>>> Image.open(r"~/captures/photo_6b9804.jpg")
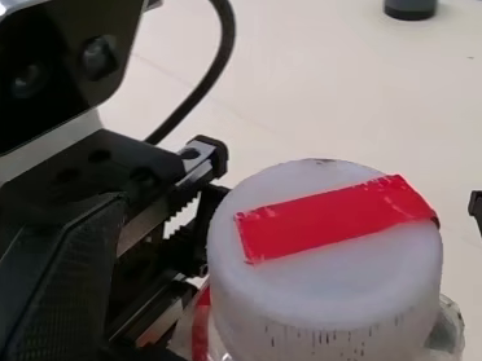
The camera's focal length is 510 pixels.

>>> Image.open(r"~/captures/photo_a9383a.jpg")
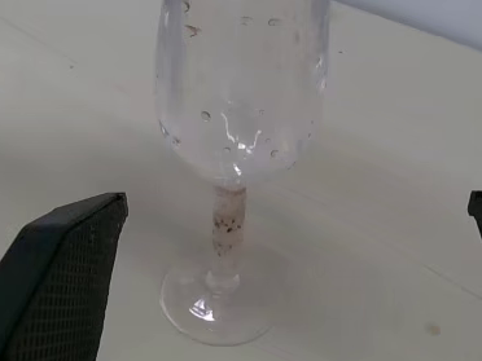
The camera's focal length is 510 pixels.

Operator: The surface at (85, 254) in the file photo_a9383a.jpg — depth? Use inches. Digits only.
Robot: 3.2
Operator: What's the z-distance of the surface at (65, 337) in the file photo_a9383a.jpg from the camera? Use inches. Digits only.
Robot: 2.8
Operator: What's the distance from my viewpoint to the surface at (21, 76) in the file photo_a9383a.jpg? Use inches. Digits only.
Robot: 17.8
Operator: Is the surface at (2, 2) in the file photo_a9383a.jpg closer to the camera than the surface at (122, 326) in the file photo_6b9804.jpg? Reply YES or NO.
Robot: NO.
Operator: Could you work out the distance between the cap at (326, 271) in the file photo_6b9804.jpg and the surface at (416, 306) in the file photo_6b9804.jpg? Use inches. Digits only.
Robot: 0.7
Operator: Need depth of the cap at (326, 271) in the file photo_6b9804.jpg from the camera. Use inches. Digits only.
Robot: 3.5
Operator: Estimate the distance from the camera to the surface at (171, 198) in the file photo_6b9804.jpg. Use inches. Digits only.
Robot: 5.3
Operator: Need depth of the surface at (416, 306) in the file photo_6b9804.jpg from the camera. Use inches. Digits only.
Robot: 3.5
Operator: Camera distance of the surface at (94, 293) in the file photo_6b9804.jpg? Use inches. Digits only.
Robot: 3.3
